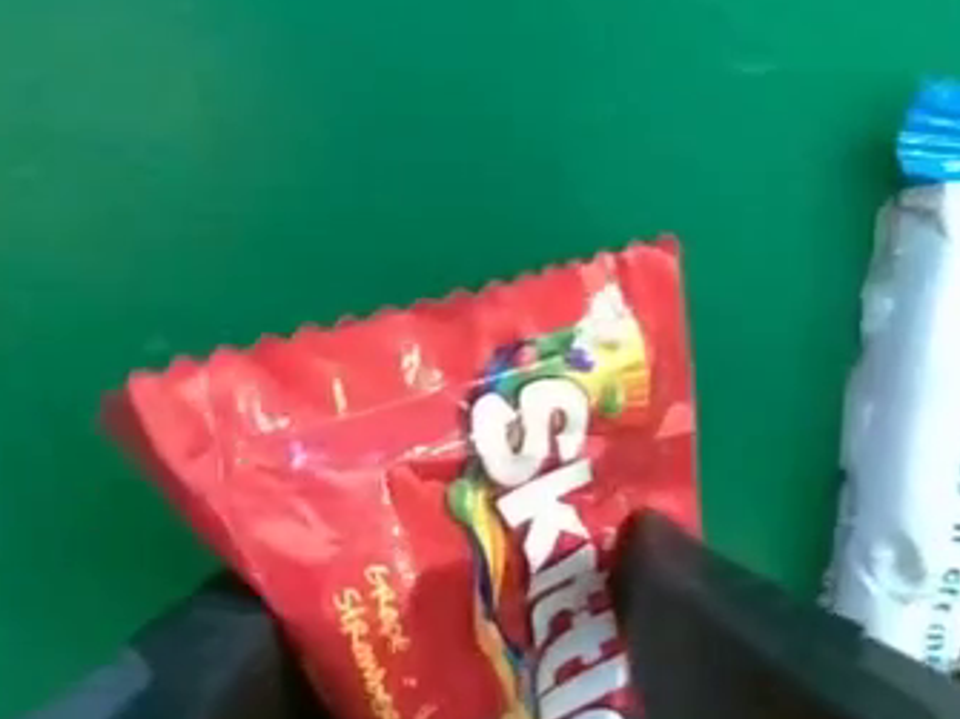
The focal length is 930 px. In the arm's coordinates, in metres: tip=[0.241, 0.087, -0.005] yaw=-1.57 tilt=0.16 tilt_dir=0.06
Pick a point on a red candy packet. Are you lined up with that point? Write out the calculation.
Red candy packet: at (411, 456)
Going straight down, the gripper lands at: (480, 560)
Gap right in the picture ≈ -0.009 m
Gap up in the picture ≈ 0.018 m
Picture right, in the arm's axes = (cos(yaw), sin(yaw)) = (cos(-1.57), sin(-1.57)) = (0.001, -1.000)
Picture up, in the arm's axes = (-sin(yaw), cos(yaw)) = (1.000, 0.001)
Move = gap right × picture right + gap up × picture up = -0.009 × (0.001, -1.000) + 0.018 × (1.000, 0.001) = (0.018, 0.009) m
New position = tip + move = (0.241, 0.087) + (0.018, 0.009) = (0.259, 0.096) m
Distance to move = √(0.018² + 0.009²) = 0.02012 m
Lined up (within 0.02 m)? 0.02012 ≥ 0.02, so no
